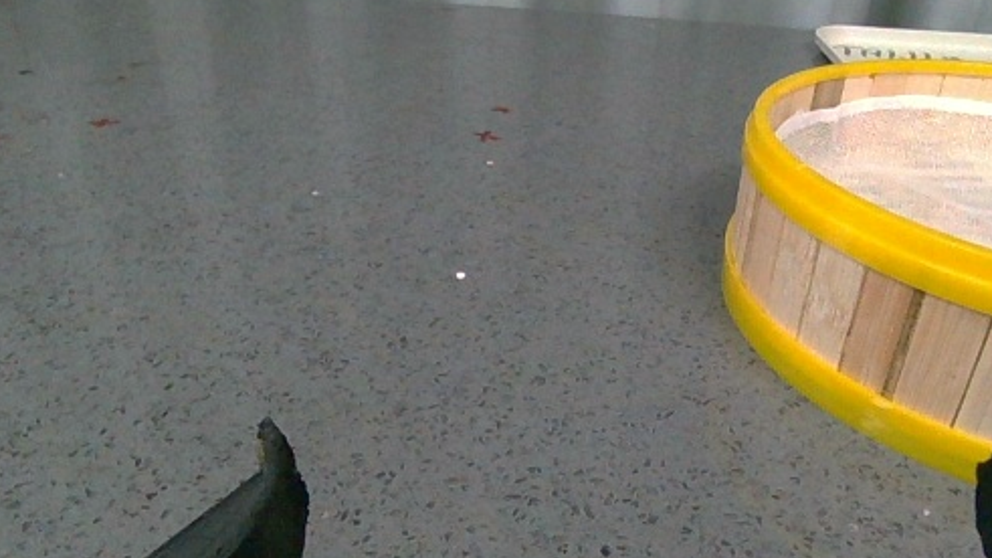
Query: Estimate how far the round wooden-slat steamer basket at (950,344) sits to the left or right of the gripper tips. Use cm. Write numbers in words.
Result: right: ten centimetres
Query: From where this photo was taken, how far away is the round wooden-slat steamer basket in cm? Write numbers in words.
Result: twenty-two centimetres
